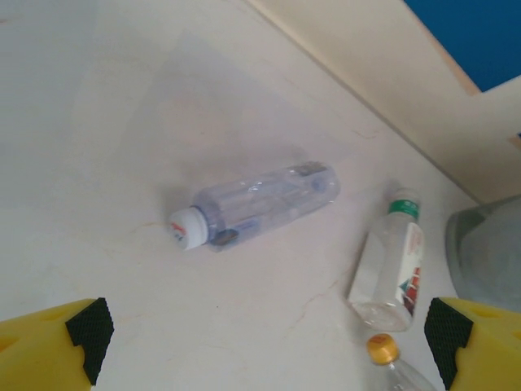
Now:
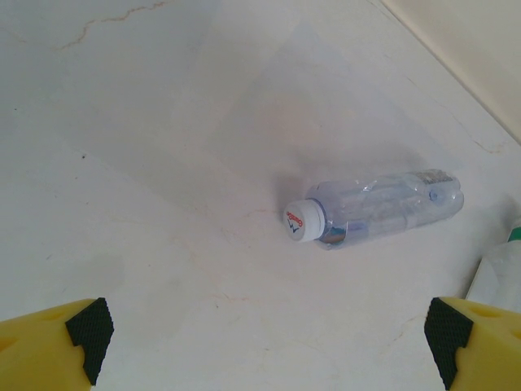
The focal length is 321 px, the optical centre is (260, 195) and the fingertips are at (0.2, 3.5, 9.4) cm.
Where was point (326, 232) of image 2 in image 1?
[211, 236]
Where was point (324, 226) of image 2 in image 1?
[207, 231]
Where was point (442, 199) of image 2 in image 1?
[323, 187]
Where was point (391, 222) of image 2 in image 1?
[281, 215]
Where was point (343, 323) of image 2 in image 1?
[245, 317]
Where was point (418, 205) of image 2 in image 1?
[306, 195]
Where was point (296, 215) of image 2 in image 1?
[179, 224]
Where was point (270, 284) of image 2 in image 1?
[165, 295]
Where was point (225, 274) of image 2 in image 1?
[115, 295]
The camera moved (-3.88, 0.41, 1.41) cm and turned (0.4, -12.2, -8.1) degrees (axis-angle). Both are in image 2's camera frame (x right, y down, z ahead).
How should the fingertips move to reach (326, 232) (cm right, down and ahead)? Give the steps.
In image 1: (211, 236)
Lens distortion: small
With the camera's turn undone = (211, 236) rotated by (-0.4, 12.2, 8.1) degrees = (274, 235)
Shift in x = 274 - 326 = -52 px
Pixels from centre = 274 - 260 = 14 px
Depth = (focal length * move right - pixels from centre * move ahead) / shift = (321 * (-3.88) - 14 * 1.41) / (-52) = (-1245.48 - 19.74) / (-52) = -1265.22 / (-52) = 24.3 cm
Right of the camera = (x - centre x) * depth / focal length = (326 - 260) * 24.3 / 321 = 5.0 cm
Down from the camera = (y - centre y) * depth / focal length = (232 - 195) * 24.3 / 321 = 2.8 cm
Offset = (right, down, depth) - fingertips = (5.0, 2.8, 24.3) - (0.2, 3.5, 9.4) = (4.8, -0.7, 14.9) cm
Between the fingers? no
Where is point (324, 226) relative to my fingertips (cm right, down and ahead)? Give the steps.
In image 1: (207, 231)
Lens distortion: small
With the camera's turn undone = (207, 231) rotated by (-0.4, 12.2, 8.1) degrees = (271, 230)
Shift in x = 271 - 324 = -53 px
Pixels from centre = 271 - 260 = 11 px
Depth = (focal length * move right - pixels from centre * move ahead) / shift = (321 * (-3.88) - 11 * 1.41) / (-53) = (-1245.48 - 15.51) / (-53) = -1260.99 / (-53) = 23.8 cm
Right of the camera = (x - centre x) * depth / focal length = (324 - 260) * 23.8 / 321 = 4.7 cm
Down from the camera = (y - centre y) * depth / focal length = (226 - 195) * 23.8 / 321 = 2.3 cm
Offset = (right, down, depth) - fingertips = (4.7, 2.3, 23.8) - (0.2, 3.5, 9.4) = (4.5, -1.2, 14.4) cm
Between the fingers? no
